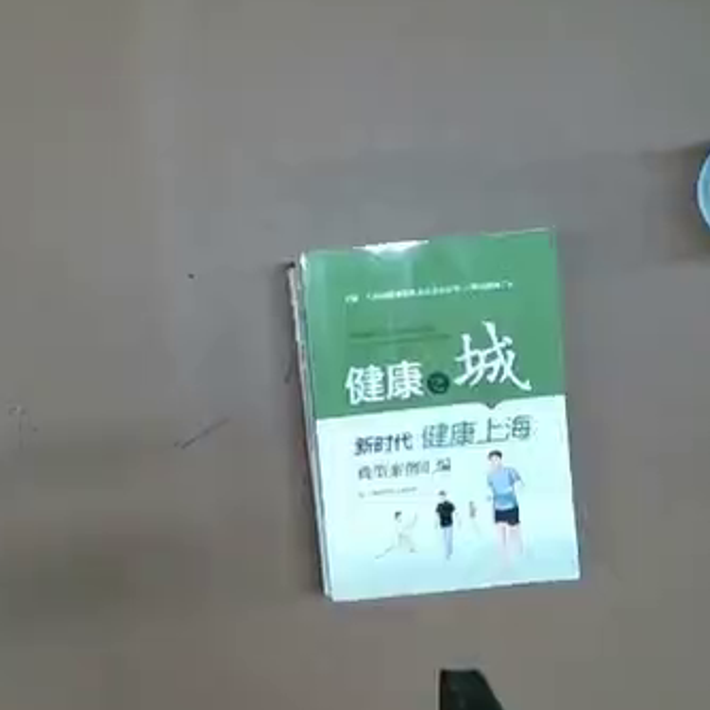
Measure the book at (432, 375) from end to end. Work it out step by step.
True span: about 23.9 cm
Edge pixels: (420, 240), (452, 589)
Span in the image = sqrt((452 - 420)^2 + (589 - 240)^2) = 350 px
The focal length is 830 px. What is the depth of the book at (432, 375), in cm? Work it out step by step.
Depth = focal length * true span / span in the image = 830 * 23.9 / 350 = 56.7 cm
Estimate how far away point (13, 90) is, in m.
0.58
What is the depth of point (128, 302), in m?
0.59
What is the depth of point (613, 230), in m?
0.60
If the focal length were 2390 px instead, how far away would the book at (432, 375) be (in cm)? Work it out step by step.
Depth = focal length * true span / span in the image = 2390 * 23.9 / 350 = 163.2 cm
